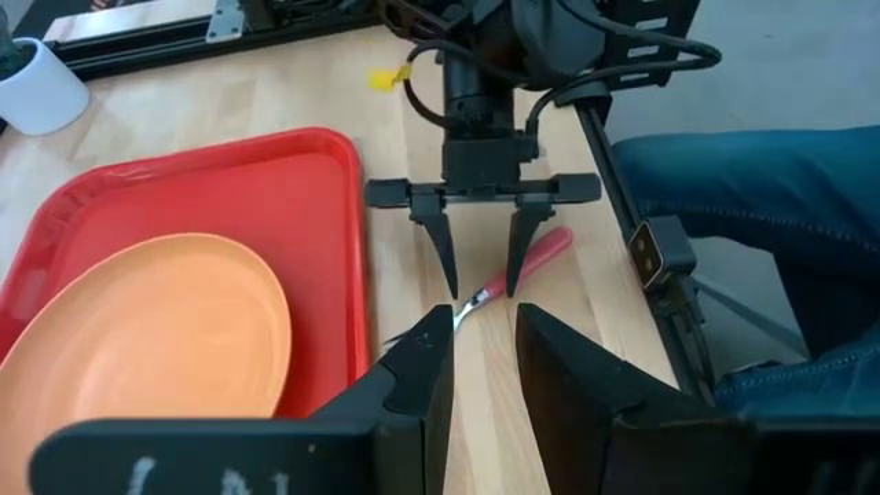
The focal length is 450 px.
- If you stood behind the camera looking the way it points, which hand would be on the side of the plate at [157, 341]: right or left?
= left
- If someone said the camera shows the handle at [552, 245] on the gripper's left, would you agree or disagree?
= disagree
